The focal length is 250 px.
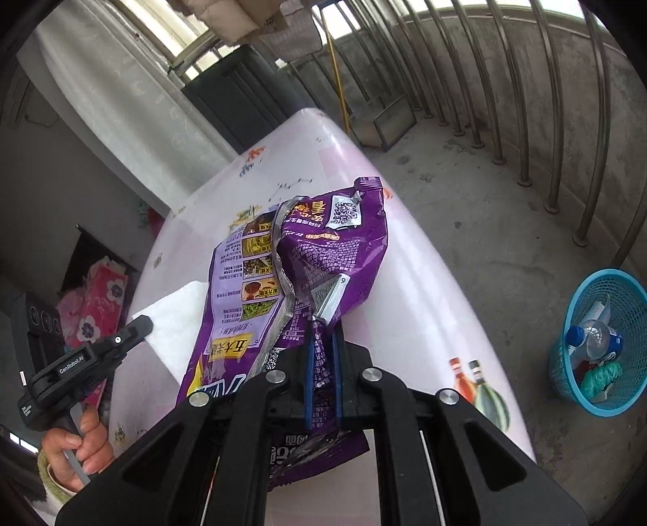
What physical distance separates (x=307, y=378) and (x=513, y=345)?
1.933 feet

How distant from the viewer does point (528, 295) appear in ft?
1.509

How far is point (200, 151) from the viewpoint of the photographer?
809 millimetres

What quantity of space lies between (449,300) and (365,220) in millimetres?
73

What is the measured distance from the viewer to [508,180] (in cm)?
64.7

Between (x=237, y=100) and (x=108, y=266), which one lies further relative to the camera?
(x=108, y=266)

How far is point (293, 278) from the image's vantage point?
0.141m

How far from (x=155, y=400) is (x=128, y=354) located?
19.7cm

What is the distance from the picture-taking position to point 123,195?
1367 mm

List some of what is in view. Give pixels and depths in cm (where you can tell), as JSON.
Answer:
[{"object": "dustpan", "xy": [384, 121], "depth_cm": 103.1}, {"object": "metal railing", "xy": [521, 121]}, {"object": "blue mesh basket", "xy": [566, 352]}, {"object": "crumpled purple snack bag", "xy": [299, 259], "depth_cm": 13.9}, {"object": "plastic bottle", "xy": [594, 338]}, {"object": "tissue", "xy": [174, 319], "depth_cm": 20.6}]

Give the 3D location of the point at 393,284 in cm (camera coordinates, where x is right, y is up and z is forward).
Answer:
(4.8, -1.1, 16.1)

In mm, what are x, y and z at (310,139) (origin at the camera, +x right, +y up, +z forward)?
(-17, 217, 385)

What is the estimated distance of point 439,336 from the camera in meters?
0.127

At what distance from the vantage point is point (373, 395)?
7.3cm

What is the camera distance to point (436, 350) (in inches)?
4.82

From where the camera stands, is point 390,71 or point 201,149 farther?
point 390,71

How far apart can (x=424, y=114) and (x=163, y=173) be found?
4.432ft

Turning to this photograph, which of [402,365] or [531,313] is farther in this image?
[531,313]
